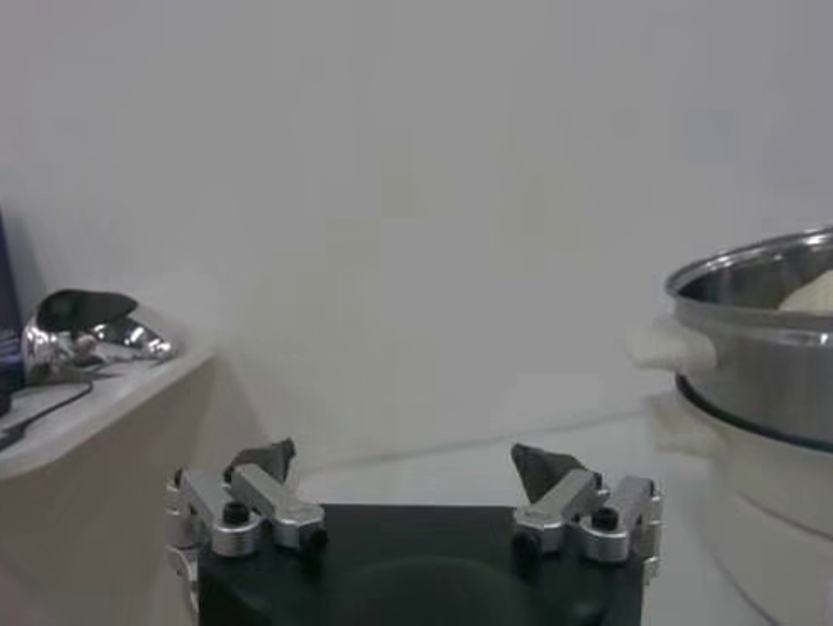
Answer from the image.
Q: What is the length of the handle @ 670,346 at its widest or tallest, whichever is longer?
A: The maximum extent of the handle @ 670,346 is roughly 2.2 in.
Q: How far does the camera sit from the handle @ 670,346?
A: In camera coordinates, the handle @ 670,346 has a depth of 13.4 in.
